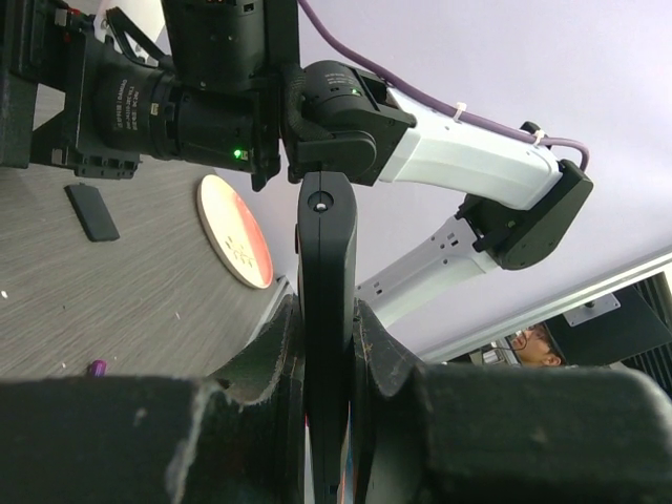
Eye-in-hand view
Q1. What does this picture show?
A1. A wrist-camera view of a black gripper above a grey wood-grain surface, with a black and white robot arm, a plate-like dish and a small dark rectangular object in view.

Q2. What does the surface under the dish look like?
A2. Grey wood grain

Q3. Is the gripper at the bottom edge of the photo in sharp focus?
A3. No, the parts closest to the camera look blurry.

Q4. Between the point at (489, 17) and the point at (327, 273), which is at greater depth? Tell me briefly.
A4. The point at (489, 17) sits farther back.

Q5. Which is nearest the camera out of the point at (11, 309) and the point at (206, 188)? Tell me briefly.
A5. The point at (11, 309) is nearer.

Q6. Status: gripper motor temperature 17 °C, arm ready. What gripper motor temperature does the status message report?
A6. 17 °C

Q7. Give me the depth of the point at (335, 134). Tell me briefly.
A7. About 25.5 centimeters from the camera.

